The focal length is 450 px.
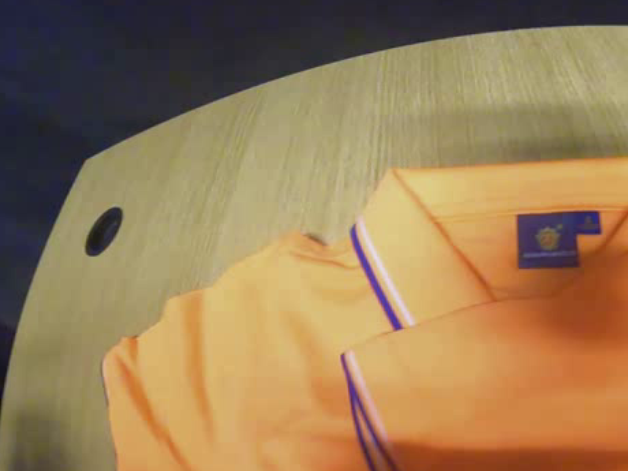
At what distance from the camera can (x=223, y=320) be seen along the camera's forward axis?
240 mm

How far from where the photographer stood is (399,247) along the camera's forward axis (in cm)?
19.8

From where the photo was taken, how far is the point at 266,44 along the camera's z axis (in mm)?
321

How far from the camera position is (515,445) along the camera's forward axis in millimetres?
129

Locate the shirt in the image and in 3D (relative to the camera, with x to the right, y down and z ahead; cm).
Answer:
[557, 384], at (8.8, 5.9, 13.3)

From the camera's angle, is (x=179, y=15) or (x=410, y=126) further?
(x=179, y=15)

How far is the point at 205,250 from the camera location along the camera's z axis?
0.28 meters

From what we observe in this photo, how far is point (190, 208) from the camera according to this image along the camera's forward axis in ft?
1.03

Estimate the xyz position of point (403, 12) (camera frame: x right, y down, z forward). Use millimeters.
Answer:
(56, -185, 274)

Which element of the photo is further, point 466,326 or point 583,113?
point 583,113

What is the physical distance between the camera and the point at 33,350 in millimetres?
338

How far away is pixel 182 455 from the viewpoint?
0.669 ft

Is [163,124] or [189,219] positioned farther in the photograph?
[163,124]

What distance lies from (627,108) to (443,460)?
22.9 cm

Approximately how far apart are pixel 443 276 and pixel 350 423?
0.08 m

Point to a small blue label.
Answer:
[557,238]

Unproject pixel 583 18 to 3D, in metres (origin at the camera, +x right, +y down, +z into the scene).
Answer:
(0.180, -0.191, 0.236)

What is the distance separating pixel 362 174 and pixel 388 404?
14.8 centimetres

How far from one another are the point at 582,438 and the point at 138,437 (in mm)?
238
